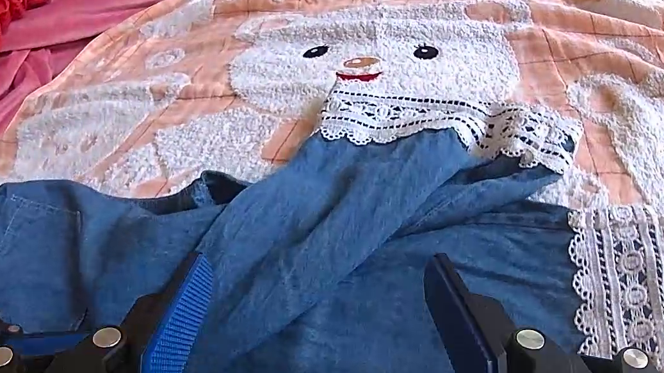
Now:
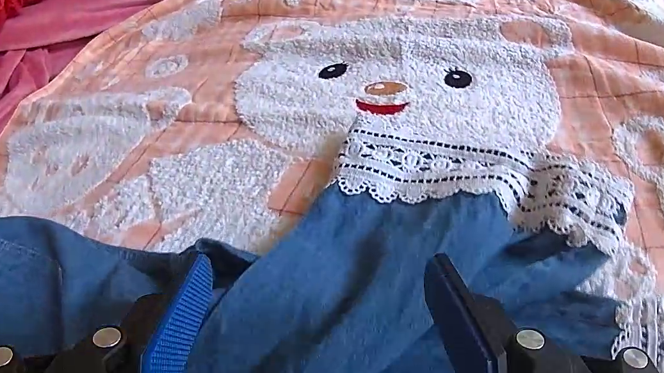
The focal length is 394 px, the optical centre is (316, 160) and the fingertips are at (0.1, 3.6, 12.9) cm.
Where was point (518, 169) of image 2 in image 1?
[476, 115]
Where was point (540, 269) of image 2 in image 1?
[494, 183]
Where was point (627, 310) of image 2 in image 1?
[579, 216]
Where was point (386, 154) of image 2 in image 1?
[361, 108]
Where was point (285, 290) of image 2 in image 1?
[278, 202]
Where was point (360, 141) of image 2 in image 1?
[339, 99]
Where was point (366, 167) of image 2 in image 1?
[344, 118]
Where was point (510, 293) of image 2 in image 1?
[468, 199]
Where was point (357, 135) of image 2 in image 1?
[336, 95]
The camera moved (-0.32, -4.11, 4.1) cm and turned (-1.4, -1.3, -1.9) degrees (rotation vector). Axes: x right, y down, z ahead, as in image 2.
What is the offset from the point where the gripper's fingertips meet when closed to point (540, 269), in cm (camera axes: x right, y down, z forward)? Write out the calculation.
Match in image 1: (494, 183)
Lens distortion: too large to triangulate
Depth by eye: about 16.2 cm
Right of the camera: about 10.7 cm
Down from the camera: about 5.2 cm
Offset = (right, down, depth) - fingertips = (10.7, 5.2, 16.2) - (0.1, 3.6, 12.9) = (10.6, 1.6, 3.3) cm
Between the fingers? no
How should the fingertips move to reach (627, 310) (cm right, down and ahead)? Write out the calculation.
Match in image 1: (579, 216)
Lens distortion: too large to triangulate
Depth by eye: about 13.6 cm
Right of the camera: about 15.1 cm
Down from the camera: about 7.3 cm
Offset = (right, down, depth) - fingertips = (15.1, 7.3, 13.6) - (0.1, 3.6, 12.9) = (15.0, 3.7, 0.7) cm
Between the fingers? no
